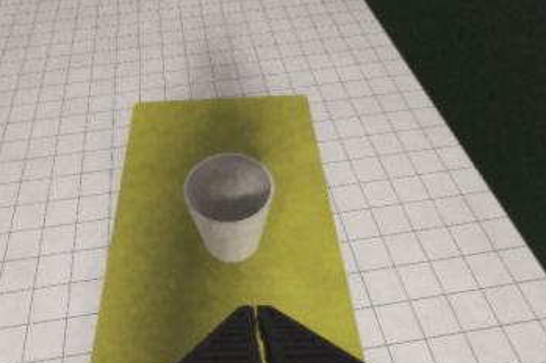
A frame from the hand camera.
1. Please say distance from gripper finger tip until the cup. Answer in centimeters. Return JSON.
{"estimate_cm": 32.6}
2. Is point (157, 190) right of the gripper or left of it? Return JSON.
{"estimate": "left"}
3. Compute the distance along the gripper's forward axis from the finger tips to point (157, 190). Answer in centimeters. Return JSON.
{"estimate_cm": 37.3}
